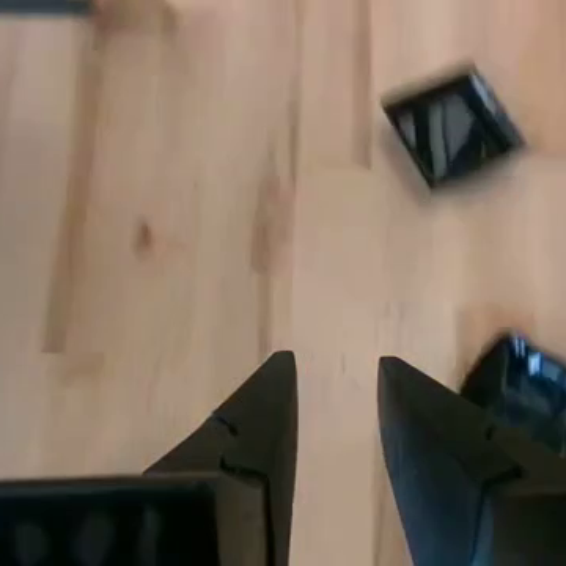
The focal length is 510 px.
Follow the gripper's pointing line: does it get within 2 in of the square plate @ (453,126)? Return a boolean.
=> false
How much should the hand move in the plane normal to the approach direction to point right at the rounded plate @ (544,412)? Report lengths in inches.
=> Go 4.2 in to the right and 3.2 in down.
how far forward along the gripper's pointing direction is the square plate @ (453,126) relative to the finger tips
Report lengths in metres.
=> About 0.207 m.
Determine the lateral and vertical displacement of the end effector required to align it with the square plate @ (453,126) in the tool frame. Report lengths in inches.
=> To center the square plate @ (453,126) on the tool axis, the gripper moves 3.1 in to the right and 1.7 in up.
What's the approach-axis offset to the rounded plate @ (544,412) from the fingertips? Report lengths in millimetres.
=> Around 108 mm to go.
